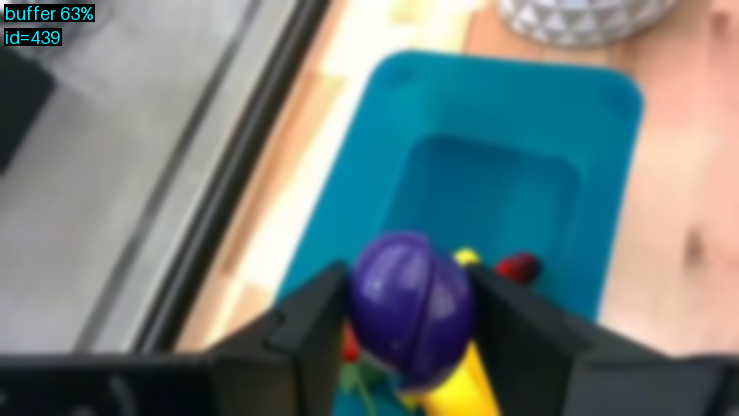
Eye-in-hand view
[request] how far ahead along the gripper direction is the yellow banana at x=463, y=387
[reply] approx. 31 mm
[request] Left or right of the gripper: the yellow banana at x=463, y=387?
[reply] right
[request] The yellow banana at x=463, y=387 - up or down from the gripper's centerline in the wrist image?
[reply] down
